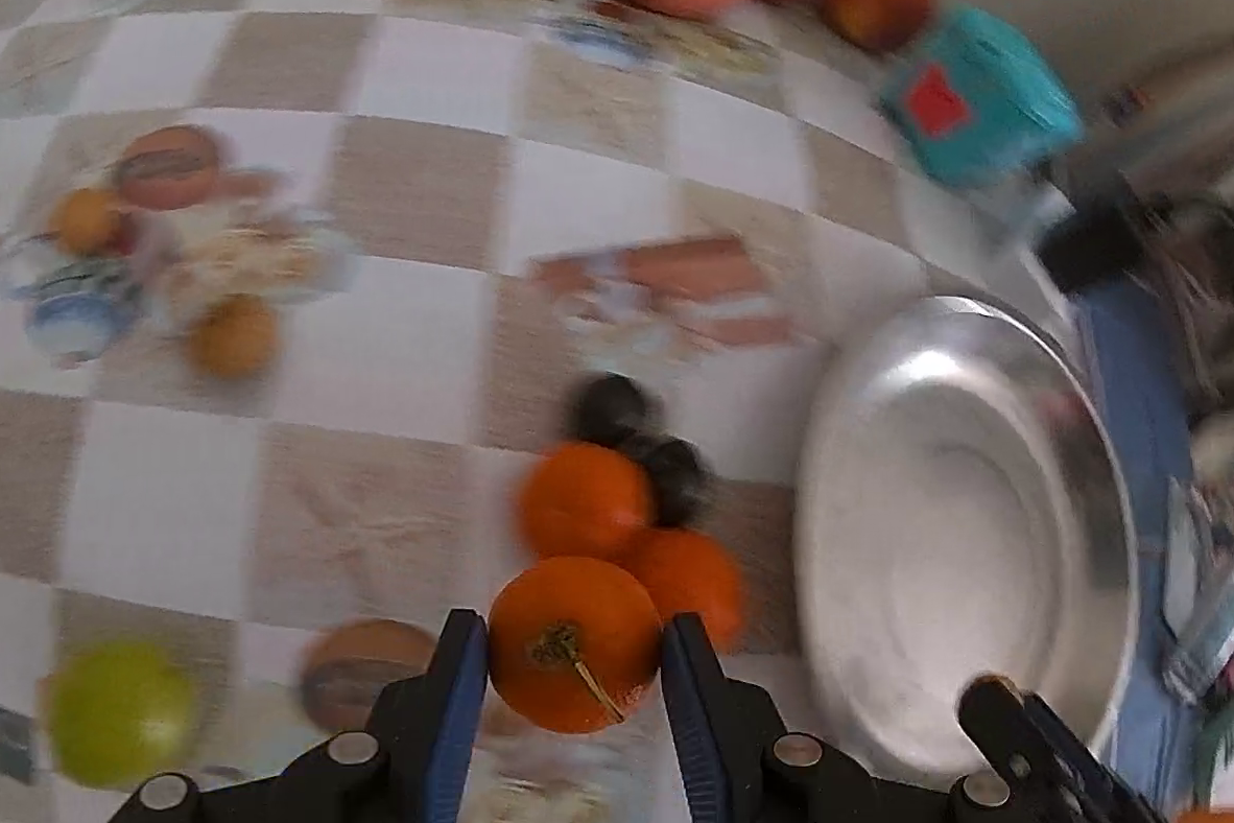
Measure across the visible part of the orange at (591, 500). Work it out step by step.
True size ≈ 3.7 cm
Endpoints: (519, 498), (652, 502)
Size in the image = √((652 − 519)² + (502 − 498)²) = 133 px
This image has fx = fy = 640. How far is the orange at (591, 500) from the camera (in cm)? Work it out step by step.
Distance from the camera = focal length × true size / size in the image = 640 × 3.7 / 133 = 17.8 cm
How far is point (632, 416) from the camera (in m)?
0.194
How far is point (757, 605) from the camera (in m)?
0.213
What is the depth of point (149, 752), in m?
0.130
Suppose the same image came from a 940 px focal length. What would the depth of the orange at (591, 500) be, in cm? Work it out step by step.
Distance from the camera = focal length × true size / size in the image = 940 × 3.7 / 133 = 26.2 cm
